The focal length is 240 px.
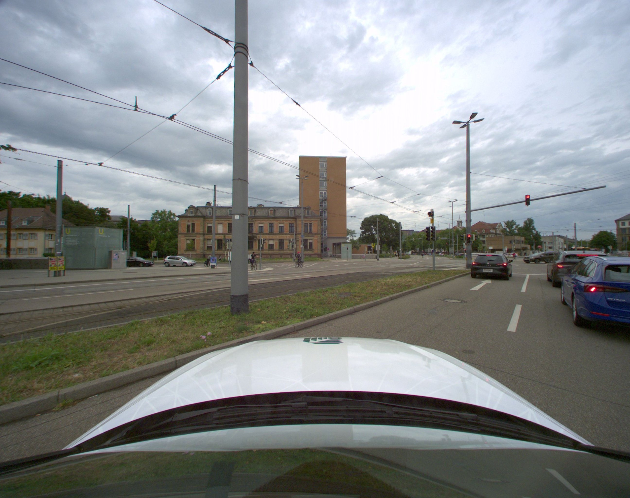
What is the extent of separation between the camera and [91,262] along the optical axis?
22548 millimetres

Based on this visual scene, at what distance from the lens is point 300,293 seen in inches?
308

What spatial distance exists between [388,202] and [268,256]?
149 ft

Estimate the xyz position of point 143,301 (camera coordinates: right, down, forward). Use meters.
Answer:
(-5.41, 1.64, 7.23)

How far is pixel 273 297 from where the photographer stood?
7.22 metres

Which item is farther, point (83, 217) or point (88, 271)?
point (83, 217)

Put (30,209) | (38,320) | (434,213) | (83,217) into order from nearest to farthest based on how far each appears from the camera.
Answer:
1. (38,320)
2. (434,213)
3. (30,209)
4. (83,217)

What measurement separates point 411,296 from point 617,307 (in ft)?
14.6

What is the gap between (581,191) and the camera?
680 inches

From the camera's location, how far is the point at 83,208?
78.5 metres

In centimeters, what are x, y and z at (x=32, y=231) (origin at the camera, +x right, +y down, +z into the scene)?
(-6288, -353, 5167)

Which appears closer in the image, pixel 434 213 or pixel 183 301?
pixel 183 301

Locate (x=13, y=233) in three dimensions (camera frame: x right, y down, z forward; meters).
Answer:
(-66.58, -3.14, 51.26)

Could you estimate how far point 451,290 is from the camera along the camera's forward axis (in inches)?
352

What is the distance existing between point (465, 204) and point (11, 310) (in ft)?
89.5

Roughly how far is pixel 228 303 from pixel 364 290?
14.7 ft

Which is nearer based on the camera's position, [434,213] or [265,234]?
[434,213]

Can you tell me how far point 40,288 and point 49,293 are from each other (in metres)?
3.33

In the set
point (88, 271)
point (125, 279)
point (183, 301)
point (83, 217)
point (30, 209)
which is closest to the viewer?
point (183, 301)

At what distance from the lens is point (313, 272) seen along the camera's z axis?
19.2 meters

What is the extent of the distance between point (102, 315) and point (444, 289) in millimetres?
10746

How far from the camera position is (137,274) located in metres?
17.0

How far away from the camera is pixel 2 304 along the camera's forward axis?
707 cm
